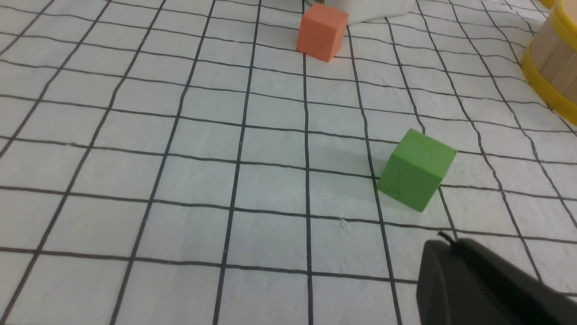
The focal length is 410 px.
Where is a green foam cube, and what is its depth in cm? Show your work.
Pixel: (417, 168)
Opposite edges: (399, 201), (432, 138)
Span in pixels = √((432 - 399)² + (201 - 138)²) = 71 px
Actual span ≈ 4.8 cm
Depth = focal length × actual span / span in pixels = 410 × 4.8 / 71 = 27.7 cm
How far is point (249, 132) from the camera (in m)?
0.30
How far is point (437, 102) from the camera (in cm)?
37.2
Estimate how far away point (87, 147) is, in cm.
26.9
